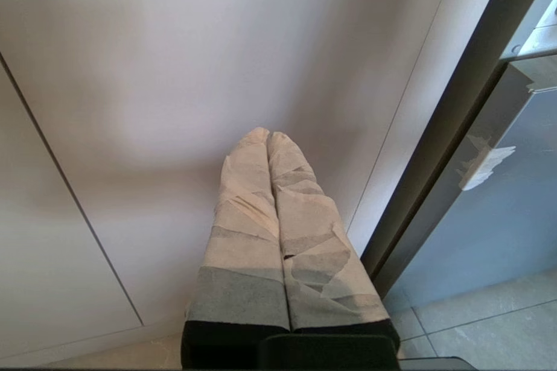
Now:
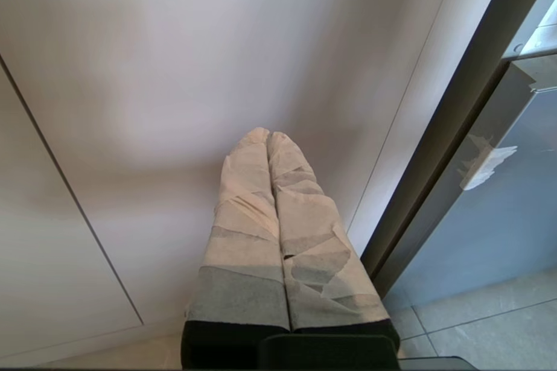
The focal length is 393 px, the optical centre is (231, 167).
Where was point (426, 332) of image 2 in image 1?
[426, 332]
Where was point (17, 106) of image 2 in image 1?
[18, 106]
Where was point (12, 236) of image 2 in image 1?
[12, 237]
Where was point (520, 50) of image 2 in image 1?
[518, 51]
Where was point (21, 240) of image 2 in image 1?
[21, 241]
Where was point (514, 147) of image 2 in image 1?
[512, 147]
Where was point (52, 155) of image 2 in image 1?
[52, 155]
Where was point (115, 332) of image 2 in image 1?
[115, 333]
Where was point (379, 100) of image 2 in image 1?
[379, 100]
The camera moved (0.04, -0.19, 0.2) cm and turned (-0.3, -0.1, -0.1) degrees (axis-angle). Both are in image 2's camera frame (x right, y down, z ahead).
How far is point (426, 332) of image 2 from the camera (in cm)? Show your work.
In image 1: (426, 332)
Lens distortion: small
Without the rotation = (426, 332) rotated by (0.3, 0.1, 0.1) degrees = (426, 330)
Shift in y = 330 - 332 = -2 px, too small to triangulate
Depth by eye ~ 106.0 cm
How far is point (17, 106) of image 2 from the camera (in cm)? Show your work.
In image 1: (18, 106)
Lens distortion: small
Without the rotation = (18, 106) rotated by (0.3, 0.1, 0.1) degrees = (19, 104)
Shift in x = 19 - 17 = 2 px, too small to triangulate
Depth by eye ~ 40.0 cm
